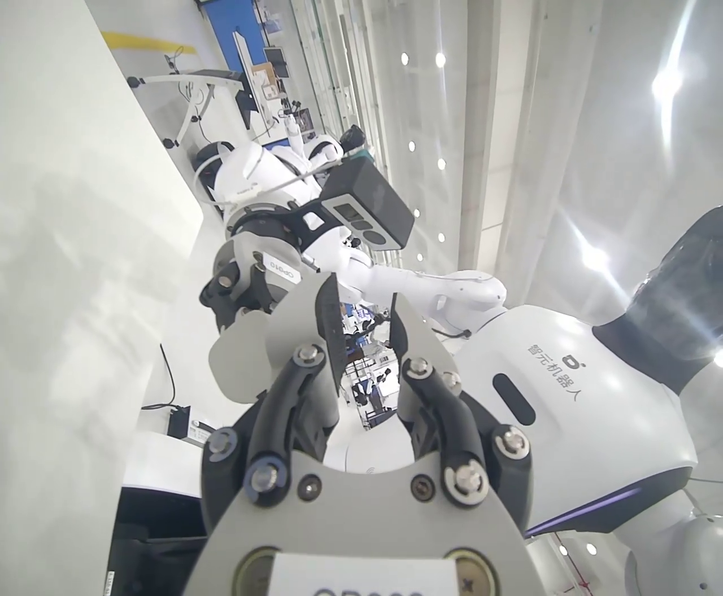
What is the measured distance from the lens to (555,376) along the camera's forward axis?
0.312 m

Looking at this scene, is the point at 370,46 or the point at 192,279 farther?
the point at 370,46

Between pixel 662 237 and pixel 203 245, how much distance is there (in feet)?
12.374

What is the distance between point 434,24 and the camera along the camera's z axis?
11.021 ft

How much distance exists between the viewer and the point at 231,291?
0.541ft

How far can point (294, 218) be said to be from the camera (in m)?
0.234

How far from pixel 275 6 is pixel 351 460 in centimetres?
648.1

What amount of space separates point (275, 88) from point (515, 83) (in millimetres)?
2622

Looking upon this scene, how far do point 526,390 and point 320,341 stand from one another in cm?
32.6

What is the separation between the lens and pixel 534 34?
248.6cm

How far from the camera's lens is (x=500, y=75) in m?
2.789

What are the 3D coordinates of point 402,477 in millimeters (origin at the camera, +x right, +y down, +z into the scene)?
(8, 41, 60)

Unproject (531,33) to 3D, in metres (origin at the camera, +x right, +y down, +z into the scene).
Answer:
(1.661, -2.711, 2.516)

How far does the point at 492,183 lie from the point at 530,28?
167.3 cm

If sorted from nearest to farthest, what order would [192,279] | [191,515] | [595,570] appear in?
[191,515], [192,279], [595,570]

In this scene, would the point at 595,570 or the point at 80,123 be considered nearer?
the point at 80,123

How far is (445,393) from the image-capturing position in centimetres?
7.8

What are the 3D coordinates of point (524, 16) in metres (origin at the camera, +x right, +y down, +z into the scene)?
(1.572, -2.848, 2.454)

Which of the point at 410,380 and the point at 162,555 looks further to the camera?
the point at 162,555

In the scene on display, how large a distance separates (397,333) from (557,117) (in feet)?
12.320

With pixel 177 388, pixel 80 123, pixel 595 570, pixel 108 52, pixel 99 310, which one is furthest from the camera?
pixel 595 570

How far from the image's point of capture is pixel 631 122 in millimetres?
2053

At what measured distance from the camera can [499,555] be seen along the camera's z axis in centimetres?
4.9
